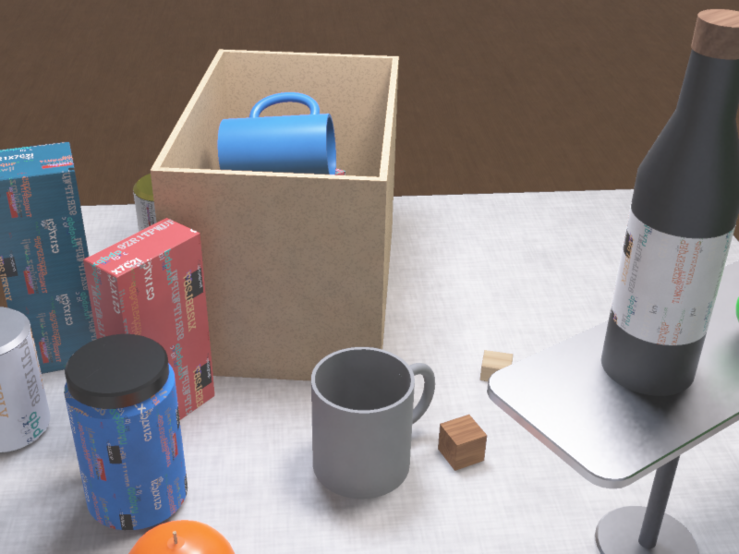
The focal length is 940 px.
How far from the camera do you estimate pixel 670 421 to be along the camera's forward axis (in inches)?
22.44

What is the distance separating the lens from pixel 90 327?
89.8 cm

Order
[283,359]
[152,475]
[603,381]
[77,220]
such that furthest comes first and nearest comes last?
[283,359], [77,220], [152,475], [603,381]

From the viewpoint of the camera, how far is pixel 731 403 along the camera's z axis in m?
0.586

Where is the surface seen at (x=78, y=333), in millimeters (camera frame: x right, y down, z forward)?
(-278, 54, 898)

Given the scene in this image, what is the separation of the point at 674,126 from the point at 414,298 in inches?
21.12

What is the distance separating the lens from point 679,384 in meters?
0.588

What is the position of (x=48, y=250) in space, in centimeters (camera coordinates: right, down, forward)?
(-28.8, -2.4, 84.2)

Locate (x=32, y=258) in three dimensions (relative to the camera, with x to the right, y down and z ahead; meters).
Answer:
(-0.302, -0.016, 0.841)

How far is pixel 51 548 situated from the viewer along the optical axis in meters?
0.730

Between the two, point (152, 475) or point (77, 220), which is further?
point (77, 220)

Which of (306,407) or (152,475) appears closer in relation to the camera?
(152,475)

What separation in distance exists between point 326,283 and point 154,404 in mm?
215

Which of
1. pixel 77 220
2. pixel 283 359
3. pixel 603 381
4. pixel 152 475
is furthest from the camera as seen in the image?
pixel 283 359

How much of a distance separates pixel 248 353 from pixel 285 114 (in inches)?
12.47

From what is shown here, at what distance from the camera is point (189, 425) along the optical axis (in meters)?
0.852

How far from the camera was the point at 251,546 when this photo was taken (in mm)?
736

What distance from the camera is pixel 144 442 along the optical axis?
0.698 m

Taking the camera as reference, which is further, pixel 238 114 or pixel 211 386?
pixel 238 114

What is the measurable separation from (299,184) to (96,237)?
1.408 feet

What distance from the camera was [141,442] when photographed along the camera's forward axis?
69.6 centimetres

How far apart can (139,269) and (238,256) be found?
0.112m

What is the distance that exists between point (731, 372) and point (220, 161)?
51.8 cm
